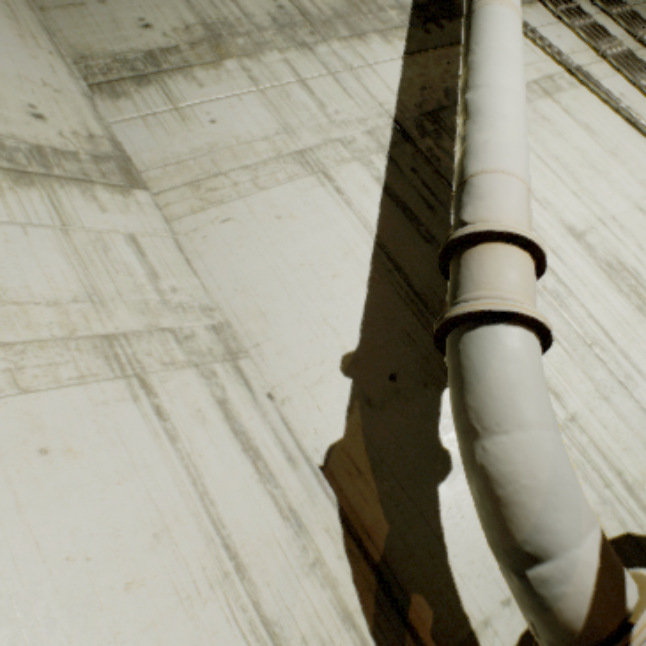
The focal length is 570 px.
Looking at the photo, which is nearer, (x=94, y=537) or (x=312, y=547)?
(x=94, y=537)

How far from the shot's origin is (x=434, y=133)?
5252 millimetres

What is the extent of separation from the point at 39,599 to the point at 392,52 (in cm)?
547

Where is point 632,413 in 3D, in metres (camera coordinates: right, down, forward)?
(2.35, 0.68, 4.06)

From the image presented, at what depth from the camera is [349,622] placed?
3.06m

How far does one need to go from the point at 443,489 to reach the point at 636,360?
2.01m

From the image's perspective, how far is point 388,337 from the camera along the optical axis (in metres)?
4.12

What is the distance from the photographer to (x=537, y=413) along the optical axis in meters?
2.59

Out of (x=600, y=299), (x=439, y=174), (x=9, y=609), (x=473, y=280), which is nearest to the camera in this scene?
(x=9, y=609)

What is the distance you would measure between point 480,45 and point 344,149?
149 centimetres

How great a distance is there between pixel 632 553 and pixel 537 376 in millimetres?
1784

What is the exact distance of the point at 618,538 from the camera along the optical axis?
361 cm

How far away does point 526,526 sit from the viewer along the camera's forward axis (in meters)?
2.43

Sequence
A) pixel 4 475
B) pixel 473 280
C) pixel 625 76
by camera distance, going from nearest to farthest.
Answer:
pixel 4 475, pixel 473 280, pixel 625 76

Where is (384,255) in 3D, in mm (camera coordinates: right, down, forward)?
(515, -554, 4463)

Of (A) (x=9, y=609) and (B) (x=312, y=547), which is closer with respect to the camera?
(A) (x=9, y=609)

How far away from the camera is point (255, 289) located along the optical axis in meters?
4.17

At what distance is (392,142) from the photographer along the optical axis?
511 cm

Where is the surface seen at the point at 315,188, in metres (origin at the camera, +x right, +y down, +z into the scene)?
(-0.03, -1.14, 4.71)

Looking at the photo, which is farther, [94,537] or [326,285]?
[326,285]

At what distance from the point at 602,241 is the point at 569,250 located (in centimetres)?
42

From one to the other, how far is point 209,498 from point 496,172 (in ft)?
7.92

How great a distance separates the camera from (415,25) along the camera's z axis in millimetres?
6096
